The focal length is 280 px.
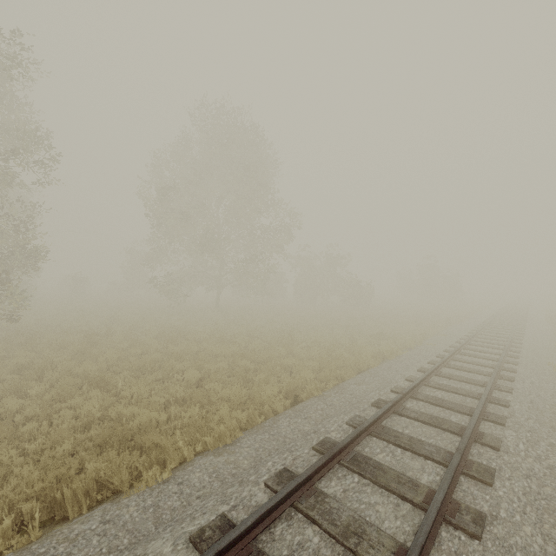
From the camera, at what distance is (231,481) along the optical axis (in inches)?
173

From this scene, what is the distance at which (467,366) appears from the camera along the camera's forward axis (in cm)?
1030

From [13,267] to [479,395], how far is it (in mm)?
21015

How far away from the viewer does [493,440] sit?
5.41m

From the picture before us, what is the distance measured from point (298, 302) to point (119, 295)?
2284 cm

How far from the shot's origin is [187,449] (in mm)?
5203

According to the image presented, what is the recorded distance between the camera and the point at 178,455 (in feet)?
17.3

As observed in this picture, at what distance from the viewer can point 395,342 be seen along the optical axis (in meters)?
15.2

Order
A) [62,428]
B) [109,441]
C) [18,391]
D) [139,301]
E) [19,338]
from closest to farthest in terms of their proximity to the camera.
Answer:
[109,441], [62,428], [18,391], [19,338], [139,301]

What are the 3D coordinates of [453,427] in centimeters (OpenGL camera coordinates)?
(368, -315, -585)

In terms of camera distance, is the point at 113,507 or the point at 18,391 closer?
the point at 113,507

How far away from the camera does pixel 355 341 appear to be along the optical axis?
15.4 meters

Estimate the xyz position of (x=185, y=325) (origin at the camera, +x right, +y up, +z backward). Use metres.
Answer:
(-5.94, -3.04, -17.86)

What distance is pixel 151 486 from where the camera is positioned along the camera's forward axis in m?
4.32

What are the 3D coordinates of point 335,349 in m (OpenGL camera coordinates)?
(2.69, -3.33, -12.92)

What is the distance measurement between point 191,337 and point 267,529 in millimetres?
12661

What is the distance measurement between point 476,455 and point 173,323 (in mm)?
16559

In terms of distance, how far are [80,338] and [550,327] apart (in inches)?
1250

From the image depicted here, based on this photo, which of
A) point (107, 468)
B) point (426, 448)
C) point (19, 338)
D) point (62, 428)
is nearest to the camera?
point (107, 468)

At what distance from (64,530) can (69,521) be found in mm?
521

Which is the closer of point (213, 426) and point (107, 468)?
point (107, 468)

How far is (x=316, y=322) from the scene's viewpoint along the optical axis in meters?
20.6

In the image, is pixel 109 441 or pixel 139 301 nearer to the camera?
pixel 109 441
